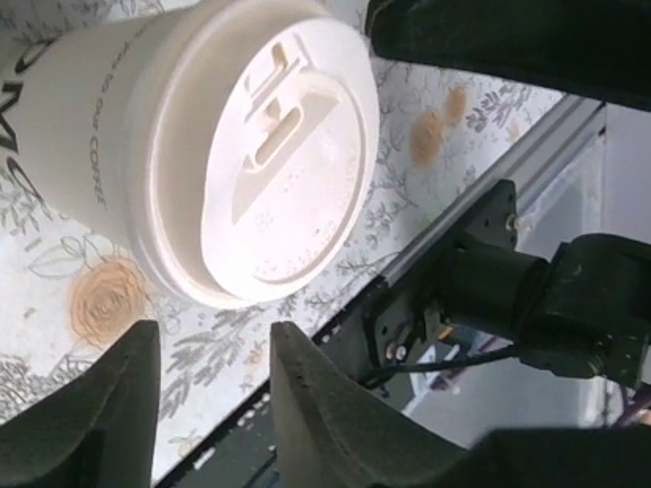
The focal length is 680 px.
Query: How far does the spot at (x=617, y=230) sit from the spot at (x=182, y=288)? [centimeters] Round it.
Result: I'd say 73 centimeters.
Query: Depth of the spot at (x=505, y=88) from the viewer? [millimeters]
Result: I'd estimate 549 millimeters.
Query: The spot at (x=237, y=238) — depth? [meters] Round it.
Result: 0.17 meters.
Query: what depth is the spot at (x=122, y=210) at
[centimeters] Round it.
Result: Around 17 centimeters.
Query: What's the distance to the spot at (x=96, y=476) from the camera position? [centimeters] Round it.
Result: Roughly 7 centimeters from the viewpoint.
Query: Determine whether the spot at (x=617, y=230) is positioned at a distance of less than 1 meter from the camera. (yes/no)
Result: yes
